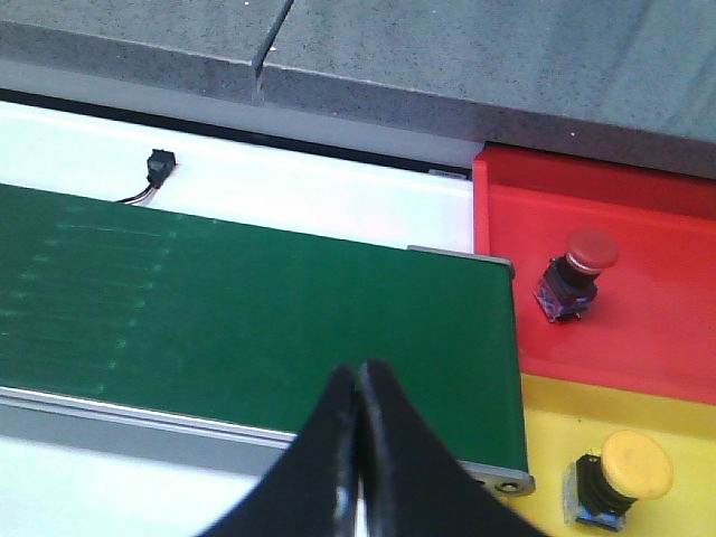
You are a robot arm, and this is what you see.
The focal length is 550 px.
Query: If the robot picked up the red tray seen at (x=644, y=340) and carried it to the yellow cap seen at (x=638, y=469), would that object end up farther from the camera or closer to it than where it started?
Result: Closer
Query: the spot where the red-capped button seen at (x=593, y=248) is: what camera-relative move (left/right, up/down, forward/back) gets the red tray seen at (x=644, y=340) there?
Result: 0.058 m left, then 0.071 m up, then 0.042 m back
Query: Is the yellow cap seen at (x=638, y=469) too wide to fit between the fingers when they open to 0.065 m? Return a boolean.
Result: False
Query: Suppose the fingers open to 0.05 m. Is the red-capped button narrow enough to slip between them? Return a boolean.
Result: True
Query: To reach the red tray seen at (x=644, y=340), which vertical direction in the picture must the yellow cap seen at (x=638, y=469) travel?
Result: Up
